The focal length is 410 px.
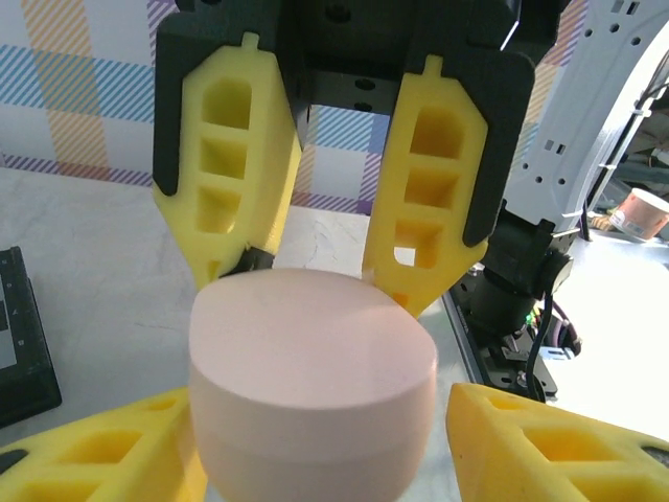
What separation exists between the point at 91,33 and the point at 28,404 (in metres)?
0.540

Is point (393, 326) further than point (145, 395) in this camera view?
No

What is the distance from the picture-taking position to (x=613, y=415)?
39.5cm

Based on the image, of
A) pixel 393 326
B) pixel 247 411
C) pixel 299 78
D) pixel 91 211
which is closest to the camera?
pixel 247 411

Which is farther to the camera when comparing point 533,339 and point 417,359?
point 533,339

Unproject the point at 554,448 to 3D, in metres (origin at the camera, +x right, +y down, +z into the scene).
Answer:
(0.040, 0.035, 0.072)

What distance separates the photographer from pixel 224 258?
0.095 metres

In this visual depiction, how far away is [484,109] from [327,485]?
74mm

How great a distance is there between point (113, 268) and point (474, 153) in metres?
0.470

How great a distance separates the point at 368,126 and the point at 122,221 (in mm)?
397

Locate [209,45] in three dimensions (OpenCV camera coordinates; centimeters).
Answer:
(-2.5, -4.3, 8.5)

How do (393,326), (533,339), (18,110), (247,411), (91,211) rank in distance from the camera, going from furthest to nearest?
(18,110) → (91,211) → (533,339) → (393,326) → (247,411)

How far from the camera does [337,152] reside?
27.25 inches

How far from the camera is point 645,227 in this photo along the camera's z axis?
709 millimetres

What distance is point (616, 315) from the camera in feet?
1.760

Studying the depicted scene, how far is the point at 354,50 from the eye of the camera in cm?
11.6

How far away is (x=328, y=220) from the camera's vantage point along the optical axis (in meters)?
0.633

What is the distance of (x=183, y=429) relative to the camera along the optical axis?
75 millimetres

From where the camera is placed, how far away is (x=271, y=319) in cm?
6.8

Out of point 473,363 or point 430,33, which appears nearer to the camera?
point 430,33

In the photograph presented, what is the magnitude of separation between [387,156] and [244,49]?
3.7cm

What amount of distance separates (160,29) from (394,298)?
0.077 m

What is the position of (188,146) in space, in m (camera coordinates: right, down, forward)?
(-0.031, -0.023, 0.090)
